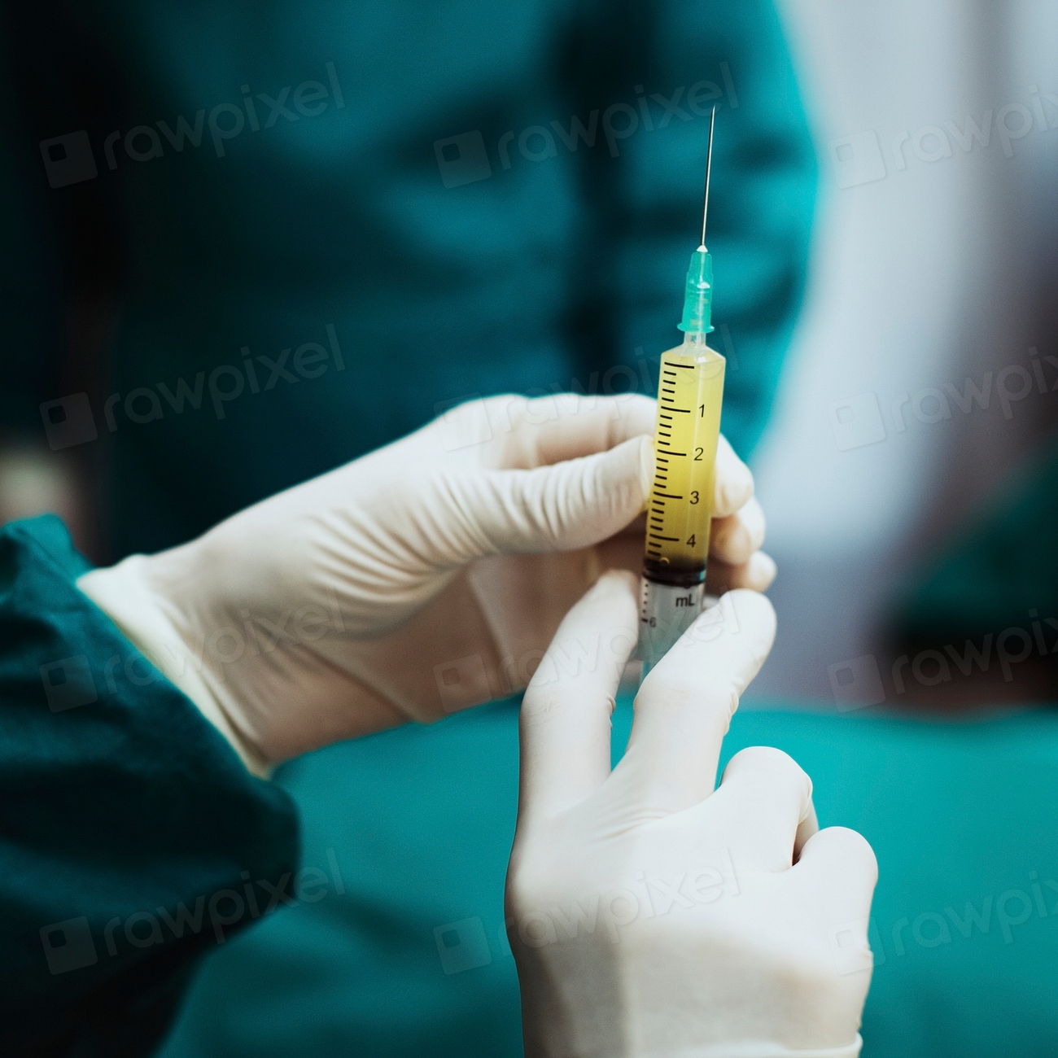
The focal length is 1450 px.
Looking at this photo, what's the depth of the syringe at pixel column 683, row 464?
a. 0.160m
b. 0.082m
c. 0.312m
c
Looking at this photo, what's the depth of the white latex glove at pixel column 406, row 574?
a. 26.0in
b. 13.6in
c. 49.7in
b
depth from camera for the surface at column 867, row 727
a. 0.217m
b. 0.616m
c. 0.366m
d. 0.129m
c
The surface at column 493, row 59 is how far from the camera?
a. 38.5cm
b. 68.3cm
a
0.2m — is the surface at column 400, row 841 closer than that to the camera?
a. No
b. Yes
a
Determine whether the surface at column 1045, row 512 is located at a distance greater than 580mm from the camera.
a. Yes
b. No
b
